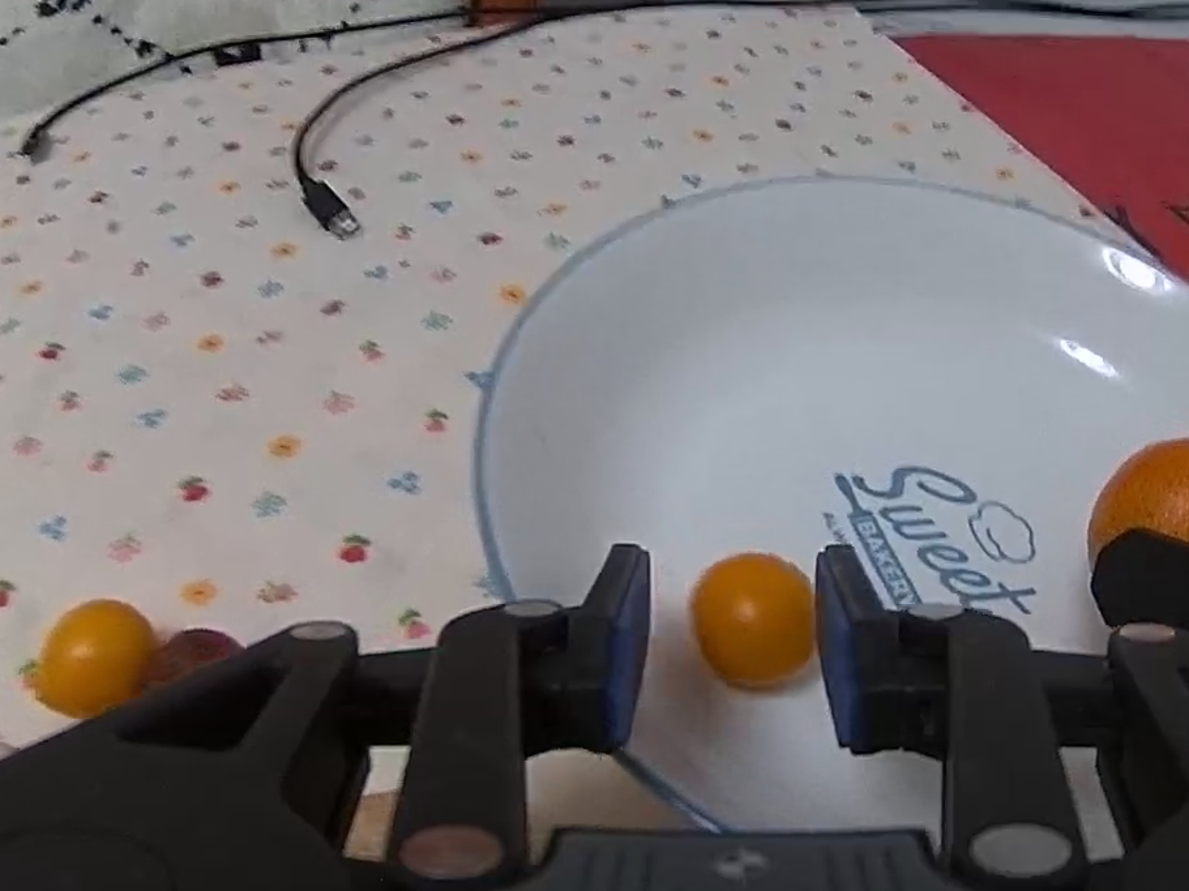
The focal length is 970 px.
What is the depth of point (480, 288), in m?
0.279
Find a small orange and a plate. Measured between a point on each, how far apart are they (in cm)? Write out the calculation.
Small orange: pixel (751, 605), depth ≈ 17.3 cm
Plate: pixel (918, 376), depth ≈ 25.9 cm
Difference across the image ≈ 6.0 cm
Depth difference = 25.9 - 17.3 = 8.6 cm
Total distance = √(difference across the image² + depth difference²) = √(6.0² + 8.6²) = 10.5 cm
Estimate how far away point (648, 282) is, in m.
0.238
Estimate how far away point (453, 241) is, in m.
0.295
